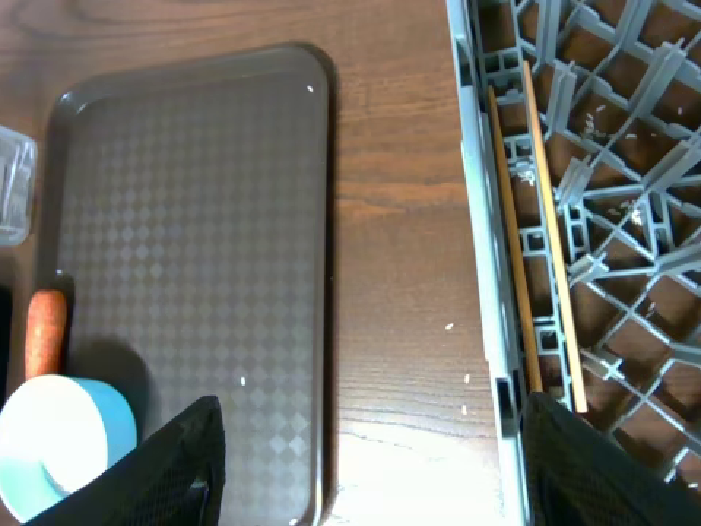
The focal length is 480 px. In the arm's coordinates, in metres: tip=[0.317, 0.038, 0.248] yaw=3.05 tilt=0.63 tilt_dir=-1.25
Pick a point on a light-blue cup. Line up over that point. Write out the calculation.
Light-blue cup: pixel (66, 424)
Where the gripper would land: (480, 360)
Offset right in the image ~ -0.359 m
Offset up in the image ~ -0.064 m
Image right, in the arm's axes = (cos(yaw), sin(yaw)) = (cos(3.05), sin(3.05)) = (-0.996, 0.091)
Image up, in the arm's axes = (-sin(yaw), cos(yaw)) = (-0.091, -0.996)
Move = offset right * image right + offset up * image up = -0.359 * (-0.996, 0.091) + (-0.064) * (-0.091, -0.996) = (0.363, 0.031) m
Target = tip + move = (0.317, 0.038) + (0.363, 0.031) = (0.680, 0.069) m
Distance to move = sqrt(0.363**2 + 0.031**2) = 0.364 m
Lined up to begin with (within 0.02 m)? 0.364 >= 0.02, so no
